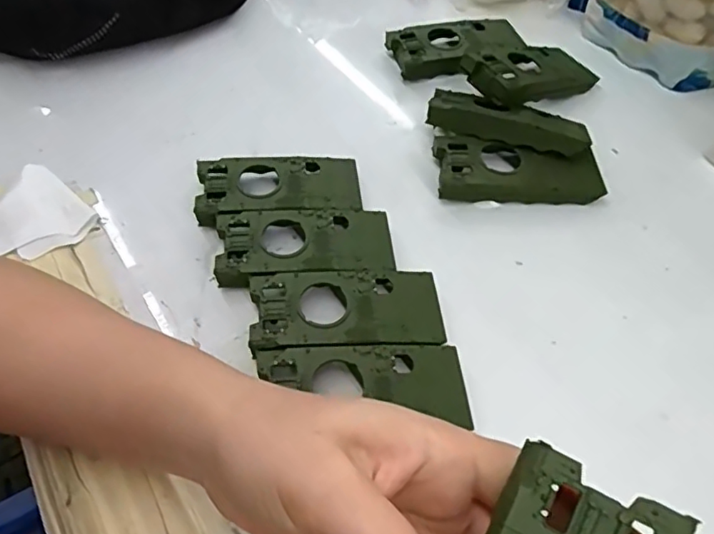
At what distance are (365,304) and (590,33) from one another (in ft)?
1.062

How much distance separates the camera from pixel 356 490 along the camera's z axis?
16.5cm

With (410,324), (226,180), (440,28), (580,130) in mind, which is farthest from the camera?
(440,28)

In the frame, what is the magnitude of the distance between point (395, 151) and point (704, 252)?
0.200 metres

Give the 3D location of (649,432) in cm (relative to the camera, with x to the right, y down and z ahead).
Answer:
(14.4, 8.2, 30.3)

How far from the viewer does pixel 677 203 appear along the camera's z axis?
1.282 feet

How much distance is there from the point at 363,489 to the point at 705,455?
21.4 cm

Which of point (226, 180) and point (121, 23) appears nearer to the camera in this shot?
point (226, 180)

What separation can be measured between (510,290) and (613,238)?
0.271ft

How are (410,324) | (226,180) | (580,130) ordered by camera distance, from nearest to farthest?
(410,324)
(226,180)
(580,130)

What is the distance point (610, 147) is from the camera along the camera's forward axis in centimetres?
41.6

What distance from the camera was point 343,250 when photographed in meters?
0.339

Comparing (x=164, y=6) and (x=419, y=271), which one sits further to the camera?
(x=164, y=6)

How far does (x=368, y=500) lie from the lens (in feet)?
0.539

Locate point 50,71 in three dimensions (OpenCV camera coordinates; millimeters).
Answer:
(-256, -163, 445)

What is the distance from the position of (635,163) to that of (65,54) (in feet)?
1.448

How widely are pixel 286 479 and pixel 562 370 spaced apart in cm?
19.8

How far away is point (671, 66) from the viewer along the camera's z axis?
442mm

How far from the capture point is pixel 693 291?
1.166 ft

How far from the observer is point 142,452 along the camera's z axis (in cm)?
23.2

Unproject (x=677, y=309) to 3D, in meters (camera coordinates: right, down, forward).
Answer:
(0.182, 0.023, 0.349)

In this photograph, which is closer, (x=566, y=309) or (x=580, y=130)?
(x=566, y=309)

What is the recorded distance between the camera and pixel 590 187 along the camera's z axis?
38.0 centimetres
